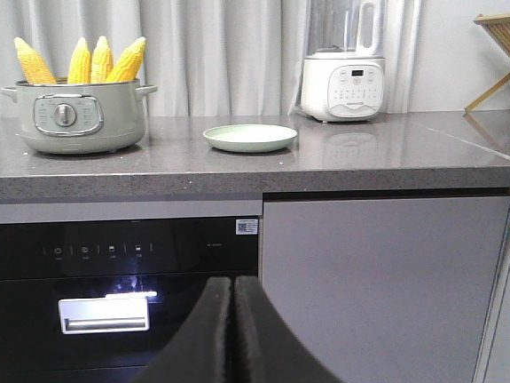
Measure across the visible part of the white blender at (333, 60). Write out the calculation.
Real size ≈ 20.5 cm
Endpoints: (304, 60), (384, 60)
Apparent size = 384 − 304 = 80 px
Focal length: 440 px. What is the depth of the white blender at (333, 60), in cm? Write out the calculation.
Distance from the camera = focal length × real size ÷ apparent size = 440 × 20.5 ÷ 80 = 112.8 cm
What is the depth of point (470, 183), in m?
0.78
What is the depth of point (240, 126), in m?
1.00
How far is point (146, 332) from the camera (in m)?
0.86
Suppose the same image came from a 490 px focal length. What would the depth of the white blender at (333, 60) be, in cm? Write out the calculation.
Distance from the camera = focal length × real size ÷ apparent size = 490 × 20.5 ÷ 80 = 125.6 cm
